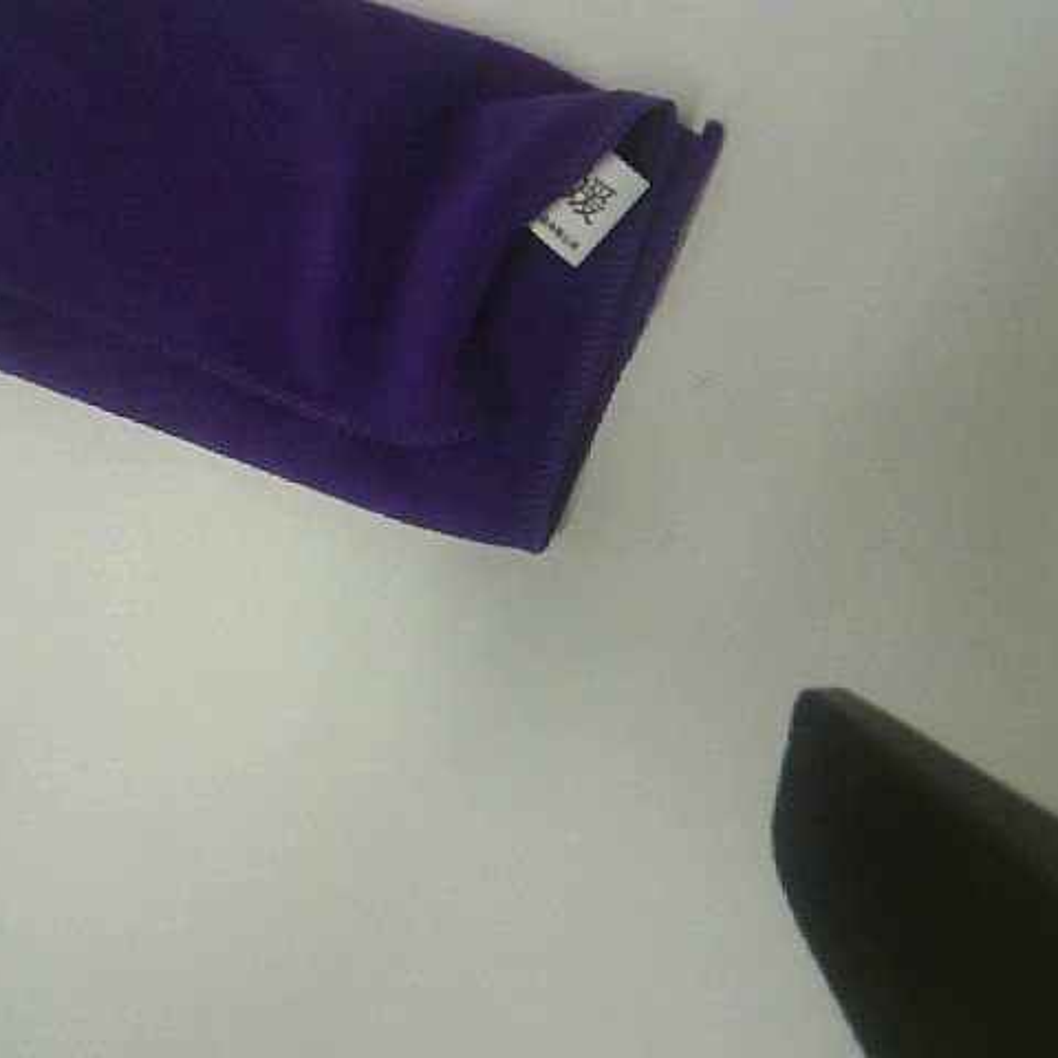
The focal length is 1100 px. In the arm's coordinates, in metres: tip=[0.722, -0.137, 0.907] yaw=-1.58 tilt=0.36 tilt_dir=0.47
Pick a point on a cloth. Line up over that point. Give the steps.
Cloth: pixel (230, 221)
Spot straight below the gripper: (465, 584)
Offset right in the picture: about -0.060 m
Offset up in the picture: about 0.092 m
Picture right, in the arm's axes = (cos(yaw), sin(yaw)) = (cos(-1.58), sin(-1.58)) = (-0.009, -1.000)
Picture up, in the arm's axes = (-sin(yaw), cos(yaw)) = (1.000, -0.009)
Move = offset right * picture right + offset up * picture up = -0.060 * (-0.009, -1.000) + 0.092 * (1.000, -0.009) = (0.093, 0.059) m
Target = tip + move = (0.722, -0.137) + (0.093, 0.059) = (0.815, -0.078) m
Length of the move = sqrt(0.093^2 + 0.059^2) = 0.110 m
Lined up already (within 0.02 m)? 0.110 >= 0.02, so no
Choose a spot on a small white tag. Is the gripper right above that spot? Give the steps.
Small white tag: pixel (574, 225)
Spot straight below the gripper: (465, 584)
Offset right in the picture: about 0.026 m
Offset up in the picture: about 0.090 m
Picture right, in the arm's axes = (cos(yaw), sin(yaw)) = (cos(-1.58), sin(-1.58)) = (-0.009, -1.000)
Picture up, in the arm's axes = (-sin(yaw), cos(yaw)) = (1.000, -0.009)
Move = offset right * picture right + offset up * picture up = 0.026 * (-0.009, -1.000) + 0.090 * (1.000, -0.009) = (0.090, -0.027) m
Target = tip + move = (0.722, -0.137) + (0.090, -0.027) = (0.812, -0.164) m
Length of the move = sqrt(0.090^2 + (-0.027)^2) = 0.094 m
Lined up (within 0.02 m)? 0.094 >= 0.02, so no
